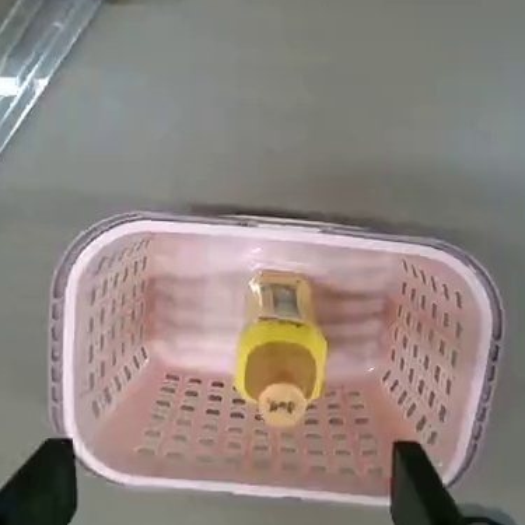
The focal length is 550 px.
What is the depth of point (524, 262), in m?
0.527
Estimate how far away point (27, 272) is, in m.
0.528
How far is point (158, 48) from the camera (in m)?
0.482
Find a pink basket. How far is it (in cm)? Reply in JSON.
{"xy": [95, 349], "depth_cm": 40.8}
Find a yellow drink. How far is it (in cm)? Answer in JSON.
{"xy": [275, 349], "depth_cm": 35.1}
